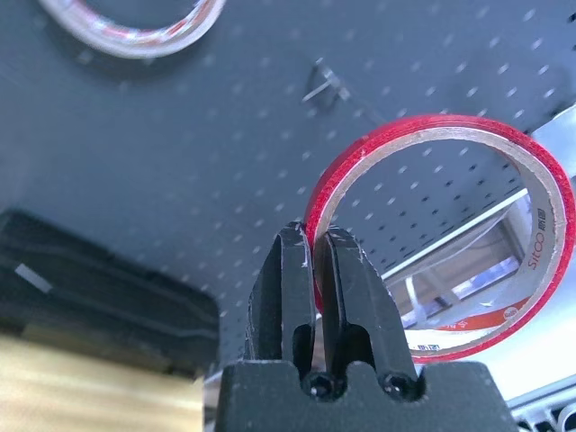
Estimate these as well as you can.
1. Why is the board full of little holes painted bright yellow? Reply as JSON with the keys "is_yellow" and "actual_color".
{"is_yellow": false, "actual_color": "dark bluish grey"}
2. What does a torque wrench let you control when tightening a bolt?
How much torque is applied
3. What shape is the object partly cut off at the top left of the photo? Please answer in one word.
Ring
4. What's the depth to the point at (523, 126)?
31.4 cm.
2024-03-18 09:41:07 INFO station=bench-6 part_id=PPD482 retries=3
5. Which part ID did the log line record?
PPD482
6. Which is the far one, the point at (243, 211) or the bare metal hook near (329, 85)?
The point at (243, 211).
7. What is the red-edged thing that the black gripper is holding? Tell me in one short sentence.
It is a roll of tape.
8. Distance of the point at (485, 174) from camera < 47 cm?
Yes.
